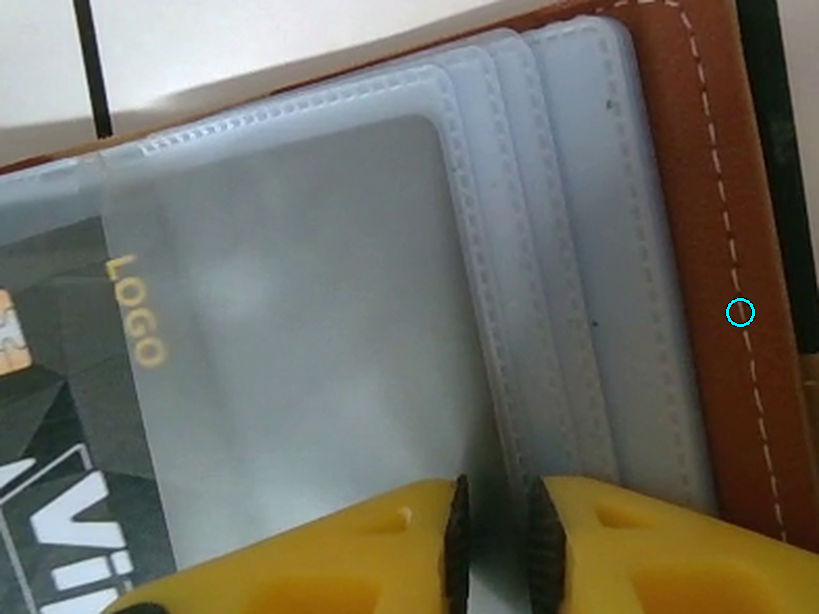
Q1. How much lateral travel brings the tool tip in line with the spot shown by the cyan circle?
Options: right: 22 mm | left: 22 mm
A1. right: 22 mm

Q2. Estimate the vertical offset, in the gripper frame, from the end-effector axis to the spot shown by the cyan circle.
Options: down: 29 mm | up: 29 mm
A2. up: 29 mm

